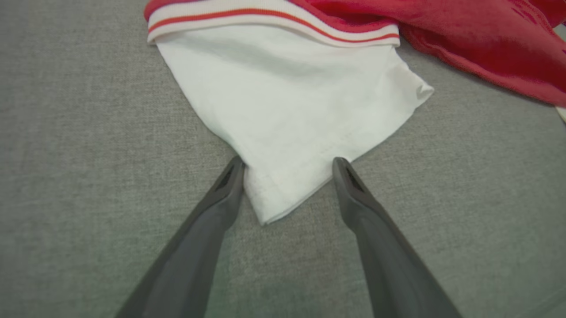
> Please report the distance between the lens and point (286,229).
9.2 centimetres or so.
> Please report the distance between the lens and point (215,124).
10.2 centimetres or so.
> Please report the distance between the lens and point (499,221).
11.5 centimetres or so.
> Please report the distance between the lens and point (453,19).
13.4 centimetres or so.
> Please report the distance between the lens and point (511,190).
12.4 centimetres or so.
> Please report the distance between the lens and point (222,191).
8.1 centimetres or so.
